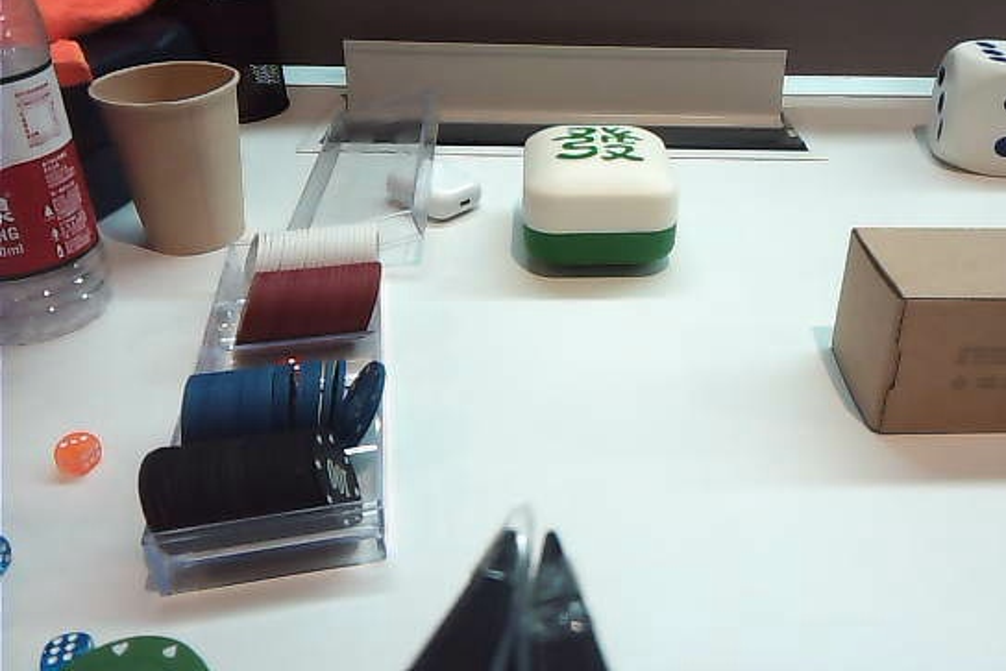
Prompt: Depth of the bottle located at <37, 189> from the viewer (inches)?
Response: about 14.8 inches

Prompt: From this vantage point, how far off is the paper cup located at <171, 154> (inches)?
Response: about 17.7 inches

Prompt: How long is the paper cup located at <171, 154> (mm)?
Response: about 109 millimetres

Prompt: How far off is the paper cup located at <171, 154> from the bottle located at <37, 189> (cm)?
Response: about 8.0 centimetres

